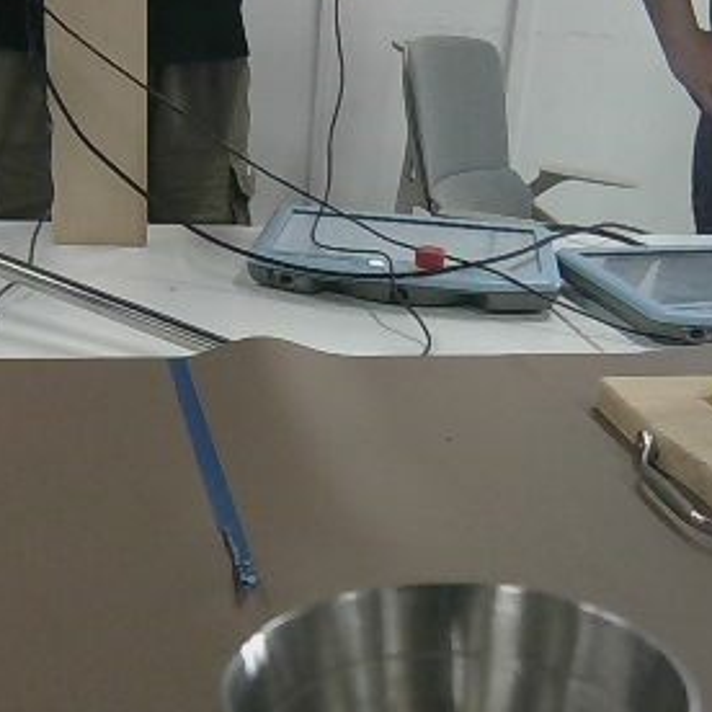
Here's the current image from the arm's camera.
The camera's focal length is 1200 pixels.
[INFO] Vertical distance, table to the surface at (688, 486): 0 mm.
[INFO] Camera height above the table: 236 mm.
